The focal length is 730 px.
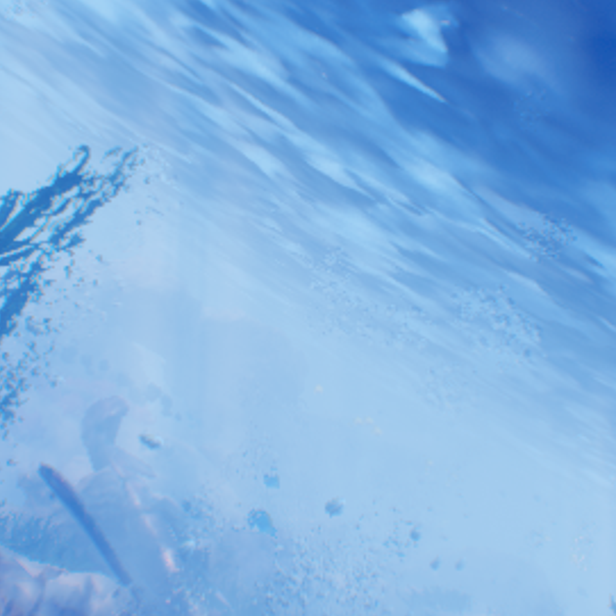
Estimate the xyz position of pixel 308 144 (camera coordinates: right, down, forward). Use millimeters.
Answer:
(-11, -4720, 20428)

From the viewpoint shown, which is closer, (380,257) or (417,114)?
(417,114)

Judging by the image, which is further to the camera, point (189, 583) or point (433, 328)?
point (433, 328)

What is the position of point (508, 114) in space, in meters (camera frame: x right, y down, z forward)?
(3.68, -3.61, 13.26)

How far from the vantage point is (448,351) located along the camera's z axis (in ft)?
121

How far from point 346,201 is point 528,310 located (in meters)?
6.80

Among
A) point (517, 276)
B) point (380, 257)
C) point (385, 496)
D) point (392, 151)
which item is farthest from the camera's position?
point (385, 496)

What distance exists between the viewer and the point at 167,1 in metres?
16.7

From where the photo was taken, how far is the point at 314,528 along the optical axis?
39.0 meters

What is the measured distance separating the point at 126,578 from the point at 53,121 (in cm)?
2922

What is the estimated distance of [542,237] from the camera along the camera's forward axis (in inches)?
692

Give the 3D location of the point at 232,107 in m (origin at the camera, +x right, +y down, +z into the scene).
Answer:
(-2.22, -5.95, 21.04)

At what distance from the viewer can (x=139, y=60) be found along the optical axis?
21.6 metres

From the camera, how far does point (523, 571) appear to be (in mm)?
46141

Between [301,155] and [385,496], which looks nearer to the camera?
[301,155]

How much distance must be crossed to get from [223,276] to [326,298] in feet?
63.1

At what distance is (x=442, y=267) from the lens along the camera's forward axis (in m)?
24.3

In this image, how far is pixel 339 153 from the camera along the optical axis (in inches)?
777

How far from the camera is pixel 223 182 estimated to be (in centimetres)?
3020

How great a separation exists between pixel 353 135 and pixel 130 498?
40.2 feet

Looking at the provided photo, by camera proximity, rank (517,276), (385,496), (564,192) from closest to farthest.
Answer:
(564,192), (517,276), (385,496)

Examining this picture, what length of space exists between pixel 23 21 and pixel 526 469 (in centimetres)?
5769

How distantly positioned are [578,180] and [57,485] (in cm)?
1200
